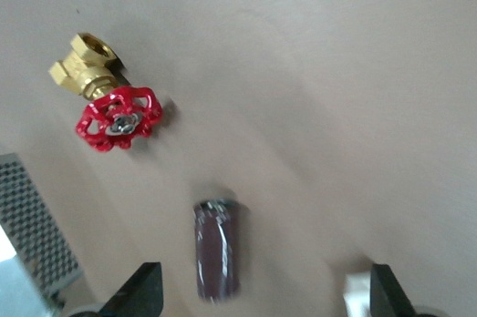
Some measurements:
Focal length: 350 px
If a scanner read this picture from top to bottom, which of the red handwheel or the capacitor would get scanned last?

The capacitor

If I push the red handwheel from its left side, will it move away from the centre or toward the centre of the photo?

Toward the centre

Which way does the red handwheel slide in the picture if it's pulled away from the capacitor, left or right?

Left

